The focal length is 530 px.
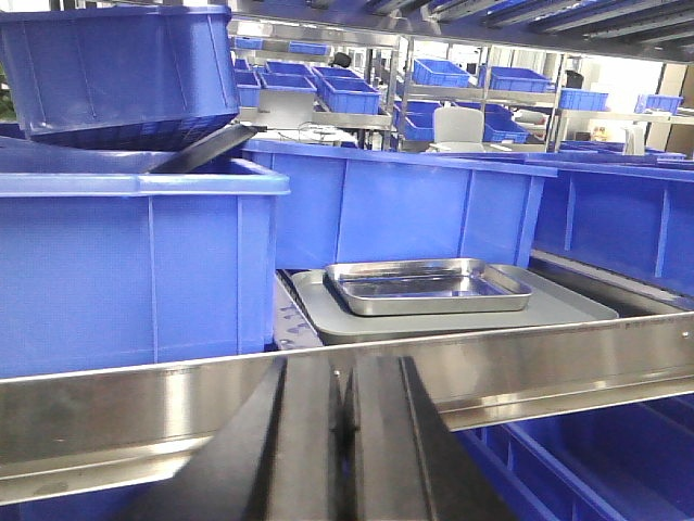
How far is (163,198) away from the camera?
399 mm

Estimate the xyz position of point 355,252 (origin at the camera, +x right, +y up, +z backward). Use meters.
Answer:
(0.013, 0.012, -0.785)

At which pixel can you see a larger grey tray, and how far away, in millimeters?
[564,305], 697 millimeters

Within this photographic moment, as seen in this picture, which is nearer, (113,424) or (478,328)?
(113,424)

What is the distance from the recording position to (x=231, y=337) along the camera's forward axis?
0.47 m

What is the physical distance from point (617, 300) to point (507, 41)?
92.4 cm

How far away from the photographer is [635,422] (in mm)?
1188

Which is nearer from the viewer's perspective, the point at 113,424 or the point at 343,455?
the point at 343,455

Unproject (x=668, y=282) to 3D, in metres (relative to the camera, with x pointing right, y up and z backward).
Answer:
(0.436, -0.030, -0.746)

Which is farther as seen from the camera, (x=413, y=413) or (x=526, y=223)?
(x=526, y=223)

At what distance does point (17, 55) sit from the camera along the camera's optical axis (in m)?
0.80

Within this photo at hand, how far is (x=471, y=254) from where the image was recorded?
2.792ft

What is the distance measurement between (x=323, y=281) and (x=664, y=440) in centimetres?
86.1

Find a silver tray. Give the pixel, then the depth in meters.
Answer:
[428, 284], 0.747 meters

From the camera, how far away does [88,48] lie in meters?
0.84

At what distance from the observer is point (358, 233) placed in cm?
77.8

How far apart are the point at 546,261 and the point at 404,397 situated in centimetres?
83.0

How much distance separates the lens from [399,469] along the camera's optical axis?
0.08m

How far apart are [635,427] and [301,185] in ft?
3.09
